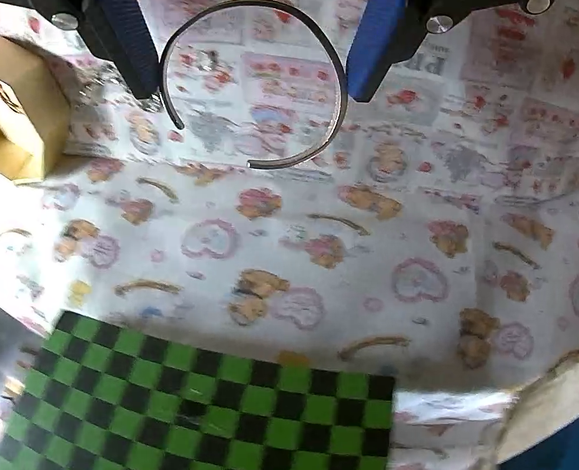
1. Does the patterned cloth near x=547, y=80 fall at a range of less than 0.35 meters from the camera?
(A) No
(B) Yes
B
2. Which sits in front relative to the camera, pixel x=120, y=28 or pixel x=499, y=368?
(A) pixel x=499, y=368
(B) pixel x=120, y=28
B
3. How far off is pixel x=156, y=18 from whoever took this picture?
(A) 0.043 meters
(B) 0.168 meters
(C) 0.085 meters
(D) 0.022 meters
B
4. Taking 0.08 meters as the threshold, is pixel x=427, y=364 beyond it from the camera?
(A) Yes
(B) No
A
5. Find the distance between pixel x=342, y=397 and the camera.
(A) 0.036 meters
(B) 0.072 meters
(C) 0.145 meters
C
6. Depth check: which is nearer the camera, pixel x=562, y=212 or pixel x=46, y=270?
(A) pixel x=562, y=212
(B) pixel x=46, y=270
B
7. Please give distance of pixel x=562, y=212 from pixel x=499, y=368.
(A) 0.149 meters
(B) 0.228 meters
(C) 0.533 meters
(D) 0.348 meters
A
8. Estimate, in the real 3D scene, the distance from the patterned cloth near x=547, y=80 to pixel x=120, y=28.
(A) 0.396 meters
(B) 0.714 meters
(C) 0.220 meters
C
